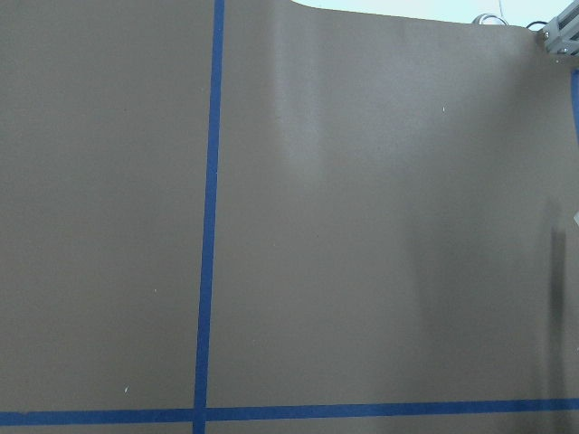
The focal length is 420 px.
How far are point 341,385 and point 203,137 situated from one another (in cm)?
25.9

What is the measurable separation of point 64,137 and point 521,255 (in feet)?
1.479

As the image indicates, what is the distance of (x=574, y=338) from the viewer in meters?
0.405

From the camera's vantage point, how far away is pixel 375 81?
44.0 centimetres

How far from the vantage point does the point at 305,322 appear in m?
0.373

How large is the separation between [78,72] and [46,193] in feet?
0.395

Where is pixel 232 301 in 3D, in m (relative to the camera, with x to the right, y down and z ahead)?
(-0.050, 0.073, 0.369)

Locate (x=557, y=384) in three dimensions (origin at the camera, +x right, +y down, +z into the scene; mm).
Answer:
(252, 156, 392)

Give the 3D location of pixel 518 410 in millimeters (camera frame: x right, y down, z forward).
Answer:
(209, 175, 381)

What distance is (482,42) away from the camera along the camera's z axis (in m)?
0.470

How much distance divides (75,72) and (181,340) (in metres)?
0.270

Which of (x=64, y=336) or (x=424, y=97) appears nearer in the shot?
(x=64, y=336)

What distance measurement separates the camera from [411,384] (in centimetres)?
37.3

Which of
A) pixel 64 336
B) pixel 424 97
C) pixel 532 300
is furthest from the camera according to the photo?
pixel 424 97

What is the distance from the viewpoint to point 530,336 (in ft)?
1.309

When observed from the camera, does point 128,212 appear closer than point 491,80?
Yes

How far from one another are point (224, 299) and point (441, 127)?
28.1cm

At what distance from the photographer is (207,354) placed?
14.00 inches

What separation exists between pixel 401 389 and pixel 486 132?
27.6 centimetres

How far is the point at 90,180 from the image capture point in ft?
1.235

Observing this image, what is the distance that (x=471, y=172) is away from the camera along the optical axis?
0.431 m

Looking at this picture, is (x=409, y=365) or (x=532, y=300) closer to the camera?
(x=409, y=365)

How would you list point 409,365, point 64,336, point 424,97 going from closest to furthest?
1. point 64,336
2. point 409,365
3. point 424,97
